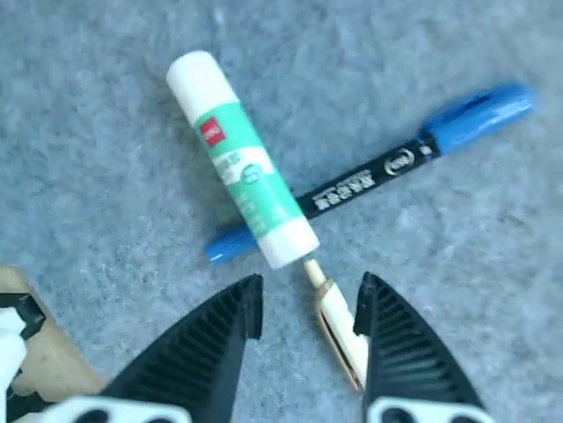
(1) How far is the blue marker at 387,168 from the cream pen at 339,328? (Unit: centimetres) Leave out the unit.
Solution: 6.5
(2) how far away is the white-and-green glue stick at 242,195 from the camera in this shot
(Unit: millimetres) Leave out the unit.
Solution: 136
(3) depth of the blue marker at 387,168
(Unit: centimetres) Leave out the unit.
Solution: 15.1
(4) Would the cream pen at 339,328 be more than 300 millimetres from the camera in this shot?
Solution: nope
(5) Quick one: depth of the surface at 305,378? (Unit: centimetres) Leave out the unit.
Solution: 17.1
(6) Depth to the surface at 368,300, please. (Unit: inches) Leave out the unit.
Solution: 4.4
